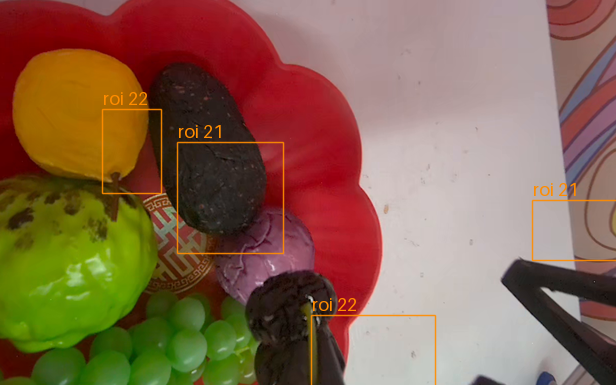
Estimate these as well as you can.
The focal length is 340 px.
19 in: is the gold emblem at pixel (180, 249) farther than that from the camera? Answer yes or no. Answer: no
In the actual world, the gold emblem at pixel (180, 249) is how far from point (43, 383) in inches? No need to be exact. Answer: They're about 4 in apart.
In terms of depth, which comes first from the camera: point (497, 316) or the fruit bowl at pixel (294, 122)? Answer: The fruit bowl at pixel (294, 122) is nearer the lens.
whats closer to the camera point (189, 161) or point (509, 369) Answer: It's point (189, 161).
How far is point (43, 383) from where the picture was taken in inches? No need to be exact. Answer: I'd say 6 in.
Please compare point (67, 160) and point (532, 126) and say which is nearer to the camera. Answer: Point (67, 160) is in front.
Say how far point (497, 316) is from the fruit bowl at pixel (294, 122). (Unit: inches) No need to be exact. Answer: The distance is about 13 in.
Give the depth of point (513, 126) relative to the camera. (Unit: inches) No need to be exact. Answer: Somewhere near 16 in.
